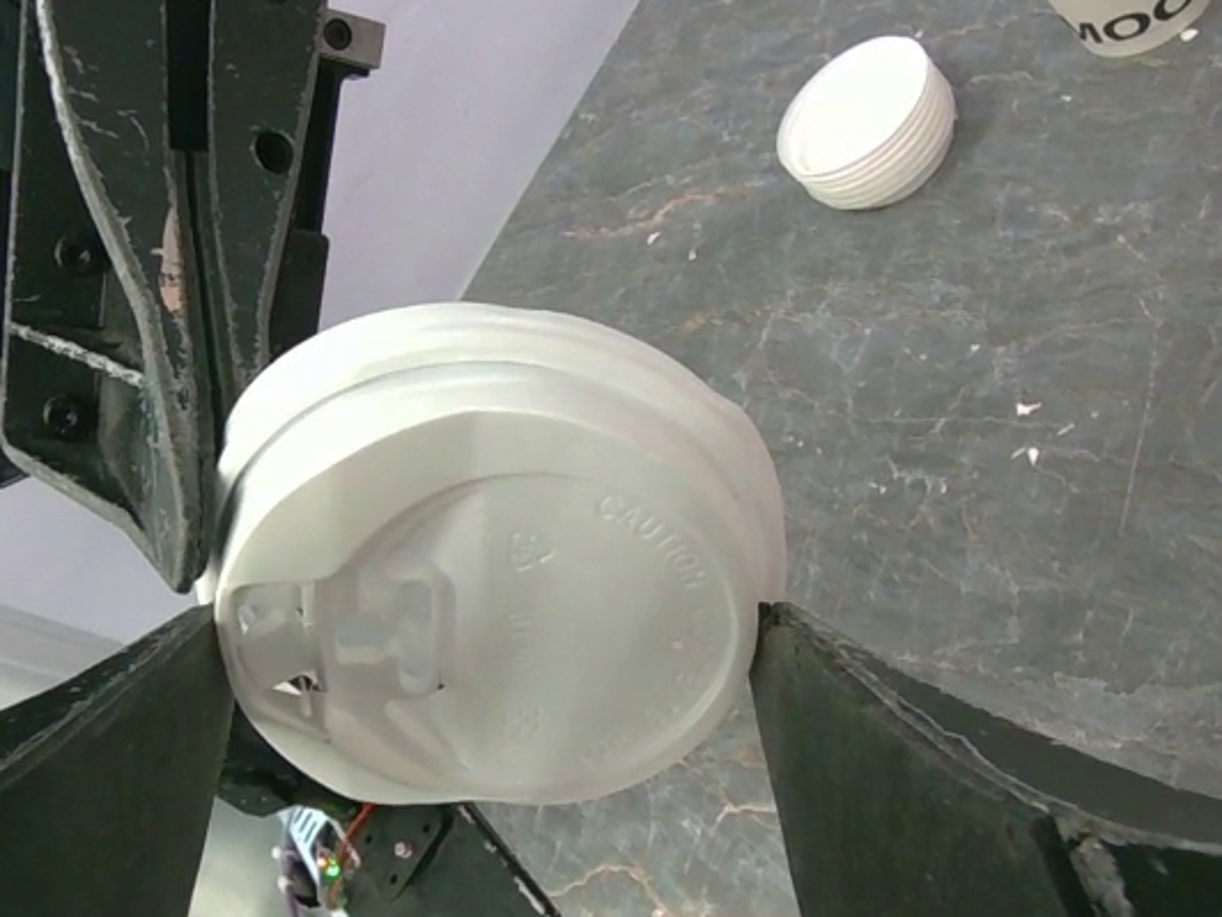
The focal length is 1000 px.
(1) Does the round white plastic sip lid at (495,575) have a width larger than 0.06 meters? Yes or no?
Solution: yes
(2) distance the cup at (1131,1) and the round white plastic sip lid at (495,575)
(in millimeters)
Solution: 512
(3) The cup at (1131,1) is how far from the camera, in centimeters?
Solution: 46.5
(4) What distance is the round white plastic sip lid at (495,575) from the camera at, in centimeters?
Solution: 13.2
